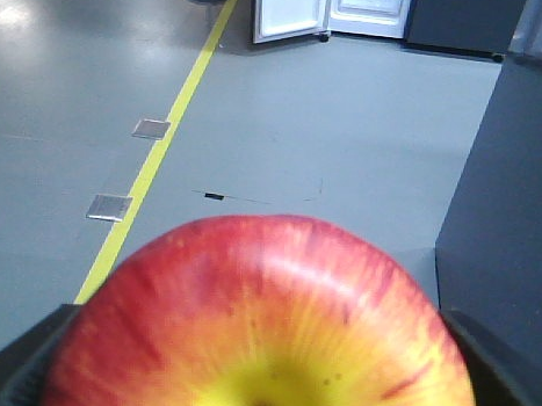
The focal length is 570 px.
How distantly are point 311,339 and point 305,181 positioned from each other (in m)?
1.885

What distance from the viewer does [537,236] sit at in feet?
3.310

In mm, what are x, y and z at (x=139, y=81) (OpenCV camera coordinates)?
(-548, -506, 2390)

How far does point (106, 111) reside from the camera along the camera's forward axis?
221.7 cm

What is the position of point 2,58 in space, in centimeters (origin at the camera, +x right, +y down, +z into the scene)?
(-115.5, -62.3, 247.6)

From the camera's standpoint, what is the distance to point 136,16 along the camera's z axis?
282.9 centimetres

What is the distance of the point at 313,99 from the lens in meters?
2.351

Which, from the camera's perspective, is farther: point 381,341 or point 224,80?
point 224,80

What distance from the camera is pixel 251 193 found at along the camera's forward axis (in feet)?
6.260

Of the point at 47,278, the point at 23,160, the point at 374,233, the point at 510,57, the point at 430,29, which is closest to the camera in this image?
the point at 510,57

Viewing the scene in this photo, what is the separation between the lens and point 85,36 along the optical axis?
8.718ft

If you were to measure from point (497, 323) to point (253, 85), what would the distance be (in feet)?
5.087

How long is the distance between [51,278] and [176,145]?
2.264ft

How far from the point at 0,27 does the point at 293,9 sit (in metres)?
1.360

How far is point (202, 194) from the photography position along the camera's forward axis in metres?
1.891

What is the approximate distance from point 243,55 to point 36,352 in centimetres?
259.5

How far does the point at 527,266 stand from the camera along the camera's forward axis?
1.032 meters

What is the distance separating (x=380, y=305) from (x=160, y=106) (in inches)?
88.69

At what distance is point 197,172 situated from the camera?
1.975 m

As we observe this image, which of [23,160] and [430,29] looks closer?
[23,160]

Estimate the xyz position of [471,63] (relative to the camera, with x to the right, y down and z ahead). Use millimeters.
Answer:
(909, -635, 2628)

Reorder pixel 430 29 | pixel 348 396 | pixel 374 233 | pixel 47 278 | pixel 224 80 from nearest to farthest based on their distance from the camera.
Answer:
pixel 348 396, pixel 47 278, pixel 374 233, pixel 224 80, pixel 430 29

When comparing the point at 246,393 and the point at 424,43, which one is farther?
the point at 424,43
